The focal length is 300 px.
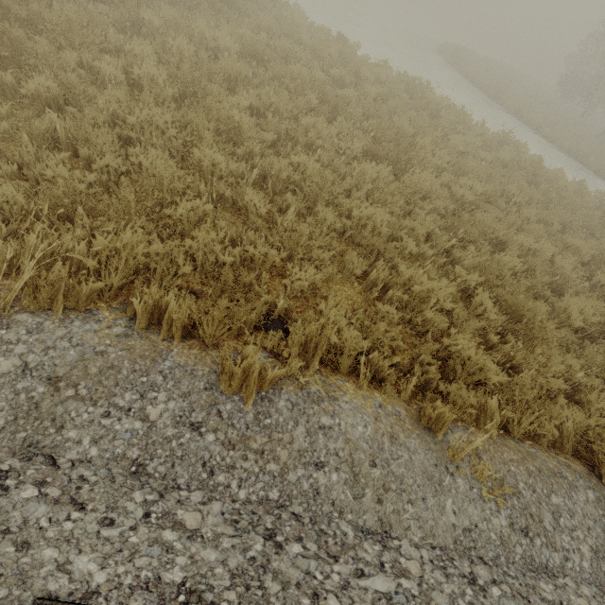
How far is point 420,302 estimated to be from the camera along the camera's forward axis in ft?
14.6

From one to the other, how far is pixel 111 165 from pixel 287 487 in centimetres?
417

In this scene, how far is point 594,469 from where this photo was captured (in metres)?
3.73

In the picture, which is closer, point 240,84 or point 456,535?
point 456,535

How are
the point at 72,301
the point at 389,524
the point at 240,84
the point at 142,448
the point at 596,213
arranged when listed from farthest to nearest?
the point at 596,213 > the point at 240,84 > the point at 72,301 > the point at 389,524 > the point at 142,448

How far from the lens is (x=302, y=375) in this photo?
279cm

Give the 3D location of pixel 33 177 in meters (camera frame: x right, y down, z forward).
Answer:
(-3.02, -1.41, 3.40)

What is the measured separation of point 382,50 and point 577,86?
21.6m

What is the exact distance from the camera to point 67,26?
4.85m

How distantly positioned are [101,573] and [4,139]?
16.1 ft

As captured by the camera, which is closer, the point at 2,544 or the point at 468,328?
the point at 2,544

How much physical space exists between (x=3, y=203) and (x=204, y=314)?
95.9 inches

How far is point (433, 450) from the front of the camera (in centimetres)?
284

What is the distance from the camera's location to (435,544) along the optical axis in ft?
7.71

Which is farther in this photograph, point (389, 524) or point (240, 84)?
point (240, 84)

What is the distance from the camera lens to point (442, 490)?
2617 mm

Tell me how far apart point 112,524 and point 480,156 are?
1247cm

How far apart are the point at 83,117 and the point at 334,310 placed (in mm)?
4126

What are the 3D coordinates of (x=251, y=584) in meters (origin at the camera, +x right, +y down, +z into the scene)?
(-0.29, 1.62, 1.73)

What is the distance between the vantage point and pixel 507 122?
58.5ft

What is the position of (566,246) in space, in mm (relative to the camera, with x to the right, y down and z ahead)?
(6697, -1426, 7668)

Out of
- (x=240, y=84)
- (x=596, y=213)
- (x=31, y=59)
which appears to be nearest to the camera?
(x=31, y=59)

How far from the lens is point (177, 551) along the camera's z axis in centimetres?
171
